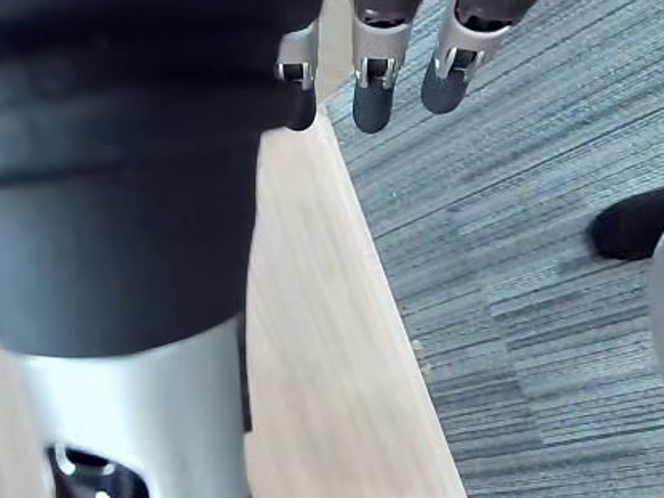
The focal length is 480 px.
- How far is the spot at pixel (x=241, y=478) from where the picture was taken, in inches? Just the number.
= 2.8
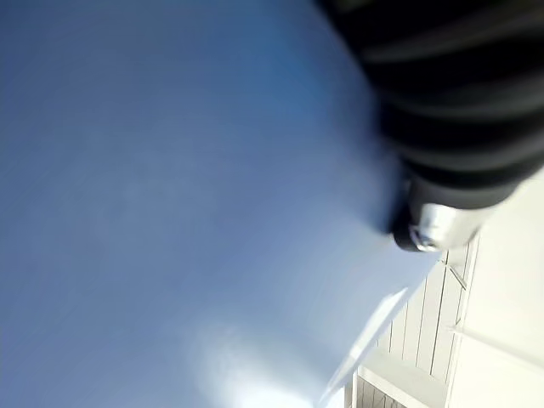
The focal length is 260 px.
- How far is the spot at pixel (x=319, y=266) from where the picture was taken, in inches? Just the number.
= 2.7
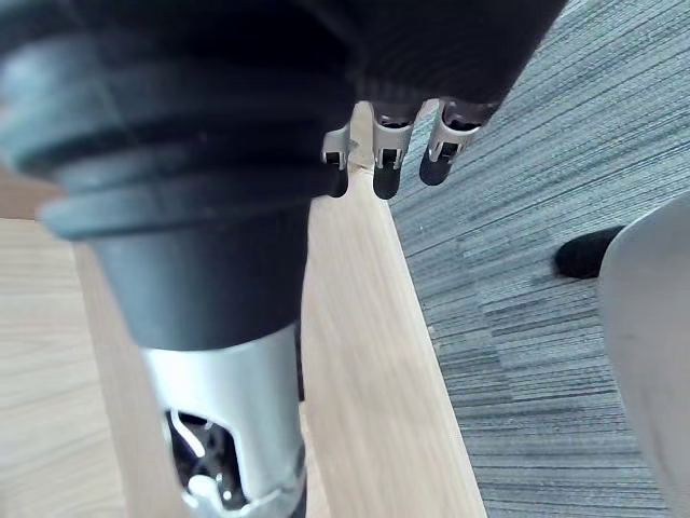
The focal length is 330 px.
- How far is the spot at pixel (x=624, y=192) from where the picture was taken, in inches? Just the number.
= 17.5
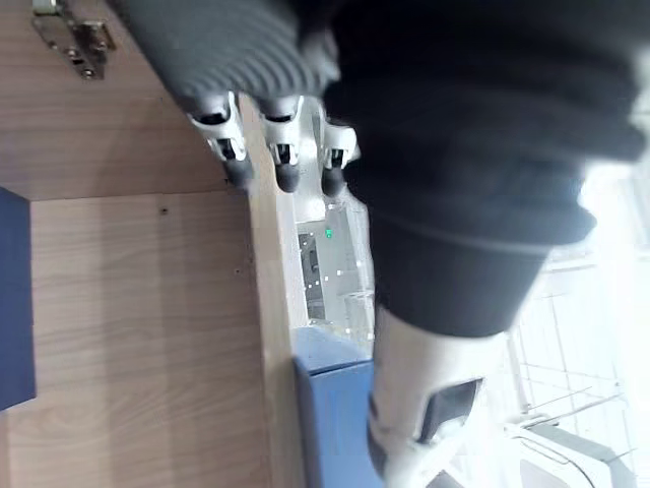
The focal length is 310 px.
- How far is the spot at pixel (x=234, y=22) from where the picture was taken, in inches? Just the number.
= 2.5
